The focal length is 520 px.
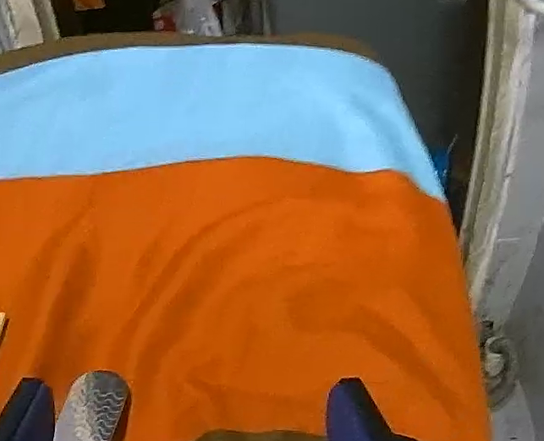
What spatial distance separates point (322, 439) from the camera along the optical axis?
0.500ft

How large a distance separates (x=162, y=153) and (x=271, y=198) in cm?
7.3

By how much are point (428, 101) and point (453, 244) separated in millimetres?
1014

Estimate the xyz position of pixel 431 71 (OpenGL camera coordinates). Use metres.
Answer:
(0.376, 0.343, -1.131)

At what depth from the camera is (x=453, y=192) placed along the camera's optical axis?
1.081 meters

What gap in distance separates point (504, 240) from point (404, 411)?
0.862m

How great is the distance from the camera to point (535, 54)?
69.2 cm

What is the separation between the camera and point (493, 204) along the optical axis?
0.877 metres

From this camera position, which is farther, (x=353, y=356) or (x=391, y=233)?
(x=391, y=233)

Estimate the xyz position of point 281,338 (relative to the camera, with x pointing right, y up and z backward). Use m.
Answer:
(0.004, -0.042, -0.184)

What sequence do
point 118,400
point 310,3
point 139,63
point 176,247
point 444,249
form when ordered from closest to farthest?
point 118,400 → point 176,247 → point 444,249 → point 139,63 → point 310,3

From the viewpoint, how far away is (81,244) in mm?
223

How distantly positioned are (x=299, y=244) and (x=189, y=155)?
0.294 feet

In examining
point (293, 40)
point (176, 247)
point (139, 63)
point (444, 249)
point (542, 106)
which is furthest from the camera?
point (542, 106)

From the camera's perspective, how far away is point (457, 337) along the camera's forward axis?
0.203 m

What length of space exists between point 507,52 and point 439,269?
632 millimetres

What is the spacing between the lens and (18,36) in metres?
0.672

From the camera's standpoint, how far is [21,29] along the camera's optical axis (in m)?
0.667

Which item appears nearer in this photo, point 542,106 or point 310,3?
point 542,106

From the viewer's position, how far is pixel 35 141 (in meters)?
0.296

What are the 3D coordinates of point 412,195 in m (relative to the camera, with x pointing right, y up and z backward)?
(0.072, 0.013, -0.258)

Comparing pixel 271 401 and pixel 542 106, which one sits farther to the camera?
pixel 542 106

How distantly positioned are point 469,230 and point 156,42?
774 millimetres
